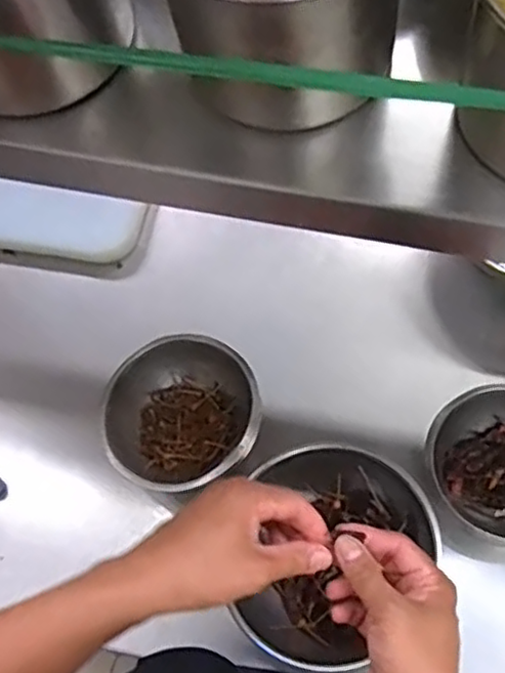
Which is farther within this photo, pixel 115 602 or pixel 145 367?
pixel 145 367

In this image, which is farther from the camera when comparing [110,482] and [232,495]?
[110,482]

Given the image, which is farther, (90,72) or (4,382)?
(4,382)

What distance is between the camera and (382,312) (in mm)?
763

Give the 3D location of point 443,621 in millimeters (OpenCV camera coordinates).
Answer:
(131, 195, 455)

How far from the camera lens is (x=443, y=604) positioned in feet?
1.527

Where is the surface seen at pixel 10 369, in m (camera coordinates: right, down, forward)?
(-0.265, 0.038, 0.793)

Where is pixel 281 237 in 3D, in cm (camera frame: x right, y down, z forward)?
(3.3, -11.0, 78.6)

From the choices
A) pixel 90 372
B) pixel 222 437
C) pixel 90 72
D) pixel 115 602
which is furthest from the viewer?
pixel 90 372

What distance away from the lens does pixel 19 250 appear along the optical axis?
86.6 centimetres

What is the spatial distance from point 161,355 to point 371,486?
253 millimetres

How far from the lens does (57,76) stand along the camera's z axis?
1.188ft

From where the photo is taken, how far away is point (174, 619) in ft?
2.127

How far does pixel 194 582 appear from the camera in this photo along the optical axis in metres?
0.442

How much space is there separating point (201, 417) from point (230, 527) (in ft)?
0.837

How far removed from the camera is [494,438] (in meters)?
0.664

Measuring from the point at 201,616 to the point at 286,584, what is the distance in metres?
0.086

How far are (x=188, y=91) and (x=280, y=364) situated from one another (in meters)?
0.425

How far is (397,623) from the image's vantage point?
17.39 inches

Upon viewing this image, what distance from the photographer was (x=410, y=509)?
24.53 inches

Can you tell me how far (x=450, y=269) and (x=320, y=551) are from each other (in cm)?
38.9

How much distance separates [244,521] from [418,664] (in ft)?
0.480

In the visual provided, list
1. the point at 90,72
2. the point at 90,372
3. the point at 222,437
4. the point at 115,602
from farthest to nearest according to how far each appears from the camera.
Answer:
the point at 90,372 → the point at 222,437 → the point at 115,602 → the point at 90,72
